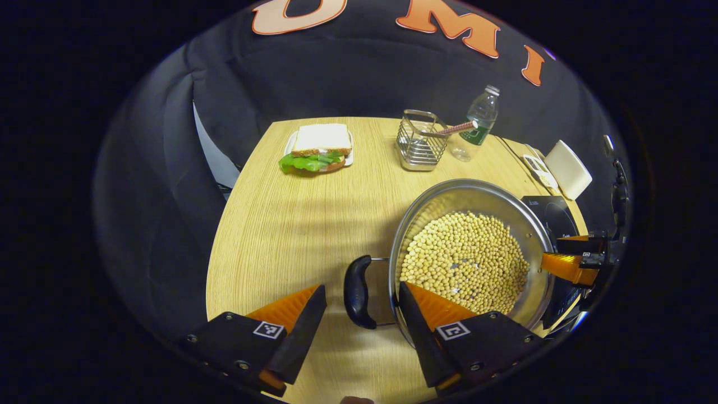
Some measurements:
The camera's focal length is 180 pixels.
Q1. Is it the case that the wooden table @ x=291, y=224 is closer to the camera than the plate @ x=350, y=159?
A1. Yes.

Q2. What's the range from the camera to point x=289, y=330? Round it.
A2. 7 cm, roughly.

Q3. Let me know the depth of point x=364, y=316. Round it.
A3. It's about 13 cm away.

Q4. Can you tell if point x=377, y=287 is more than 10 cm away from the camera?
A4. Yes.

